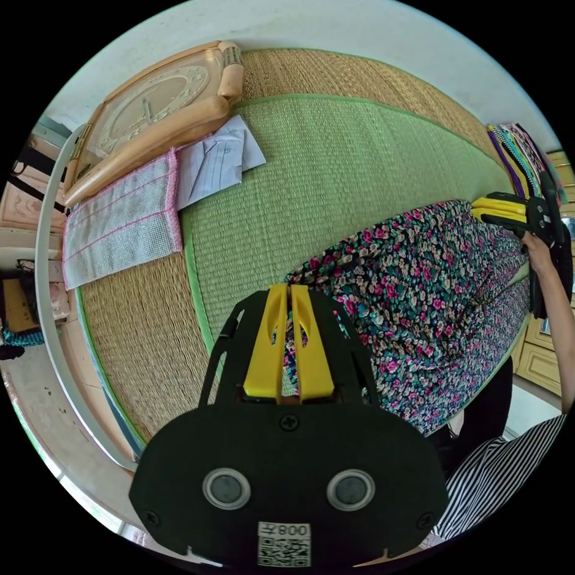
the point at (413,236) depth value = 0.22 m
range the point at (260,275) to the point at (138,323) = 0.21 m
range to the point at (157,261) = 0.21 m
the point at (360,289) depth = 0.22 m
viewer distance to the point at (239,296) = 0.22 m
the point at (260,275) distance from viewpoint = 0.22 m
